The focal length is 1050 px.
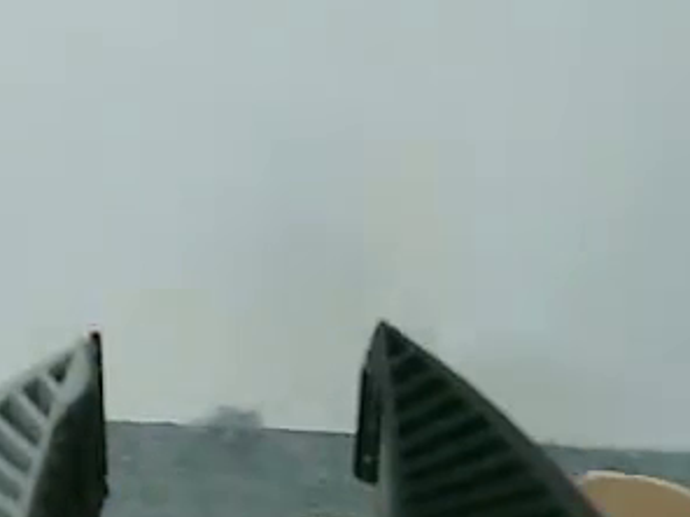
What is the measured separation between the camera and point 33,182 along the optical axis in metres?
0.501

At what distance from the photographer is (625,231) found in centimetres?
56.2

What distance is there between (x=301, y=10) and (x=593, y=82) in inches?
5.68

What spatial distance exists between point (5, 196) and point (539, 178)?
0.265m

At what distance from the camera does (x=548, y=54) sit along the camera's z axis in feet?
1.638

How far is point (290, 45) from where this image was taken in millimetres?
478

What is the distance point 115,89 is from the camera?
0.479 metres

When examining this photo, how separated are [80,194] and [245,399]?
0.519 feet

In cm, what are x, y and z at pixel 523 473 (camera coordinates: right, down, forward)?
(1.7, 2.0, 10.5)

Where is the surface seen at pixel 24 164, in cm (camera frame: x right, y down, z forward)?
(-15.5, -4.5, 49.5)

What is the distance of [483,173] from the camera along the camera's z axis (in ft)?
1.745

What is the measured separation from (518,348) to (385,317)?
0.077 meters

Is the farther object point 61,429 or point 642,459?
point 642,459

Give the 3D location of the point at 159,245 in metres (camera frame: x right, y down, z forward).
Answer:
(-0.094, -0.006, 0.531)

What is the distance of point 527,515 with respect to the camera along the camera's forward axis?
0.100 metres

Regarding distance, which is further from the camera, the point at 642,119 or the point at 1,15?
the point at 642,119

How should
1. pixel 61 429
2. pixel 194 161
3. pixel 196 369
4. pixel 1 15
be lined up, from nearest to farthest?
pixel 61 429
pixel 1 15
pixel 194 161
pixel 196 369

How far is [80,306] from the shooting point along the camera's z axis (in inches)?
21.49

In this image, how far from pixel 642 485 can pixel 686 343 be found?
26.9 cm

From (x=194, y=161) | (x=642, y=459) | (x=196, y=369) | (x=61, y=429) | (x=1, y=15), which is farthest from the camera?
(x=642, y=459)

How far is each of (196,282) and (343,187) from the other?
9.3 centimetres

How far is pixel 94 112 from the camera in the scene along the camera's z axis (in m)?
0.485

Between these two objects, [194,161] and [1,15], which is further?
[194,161]
